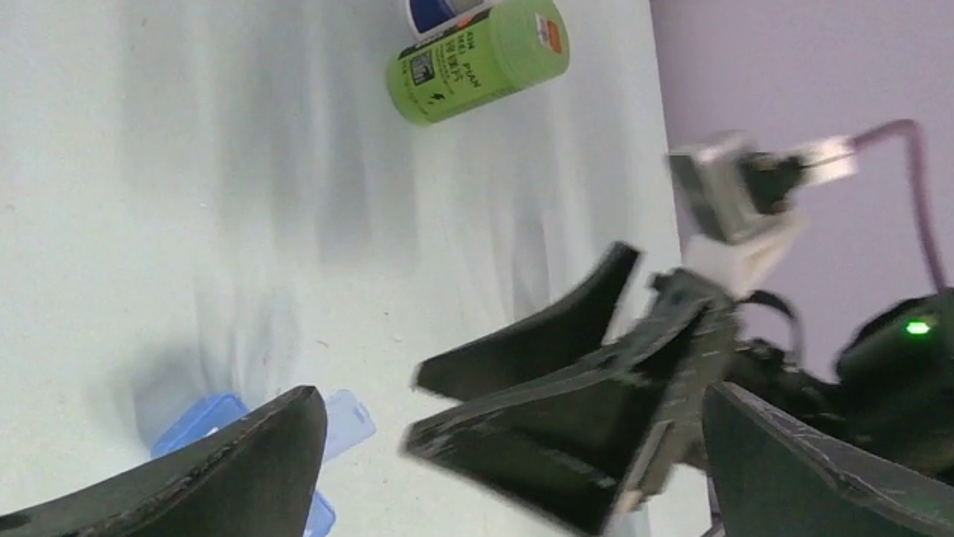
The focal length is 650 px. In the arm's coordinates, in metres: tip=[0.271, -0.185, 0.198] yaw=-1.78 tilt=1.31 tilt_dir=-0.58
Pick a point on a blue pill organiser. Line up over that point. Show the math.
Blue pill organiser: pixel (353, 412)
Where the gripper would land: (127, 436)
Error right in the picture ≈ 0.115 m
Error up in the picture ≈ 0.019 m
Picture right, in the arm's axes = (cos(yaw), sin(yaw)) = (cos(-1.78), sin(-1.78)) = (-0.208, -0.978)
Picture up, in the arm's axes = (-sin(yaw), cos(yaw)) = (0.978, -0.208)
Move = error right * picture right + error up * picture up = 0.115 * (-0.208, -0.978) + 0.019 * (0.978, -0.208) = (-0.005, -0.116) m
Target = tip + move = (0.271, -0.185) + (-0.005, -0.116) = (0.266, -0.301) m
Length of the move = sqrt((-0.005)^2 + (-0.116)^2) = 0.116 m
Lined up before the move (within 0.02 m)? 0.116 >= 0.02, so no
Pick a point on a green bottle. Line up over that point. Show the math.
Green bottle: pixel (499, 53)
Where the gripper would land: (127, 436)
Error right in the picture ≈ 0.129 m
Error up in the picture ≈ 0.216 m
Picture right, in the arm's axes = (cos(yaw), sin(yaw)) = (cos(-1.78), sin(-1.78)) = (-0.208, -0.978)
Picture up, in the arm's axes = (-sin(yaw), cos(yaw)) = (0.978, -0.208)
Move = error right * picture right + error up * picture up = 0.129 * (-0.208, -0.978) + 0.216 * (0.978, -0.208) = (0.184, -0.171) m
Target = tip + move = (0.271, -0.185) + (0.184, -0.171) = (0.455, -0.356) m
Length of the move = sqrt(0.184^2 + (-0.171)^2) = 0.251 m
Lined up before the move (within 0.02 m)? 0.251 >= 0.02, so no
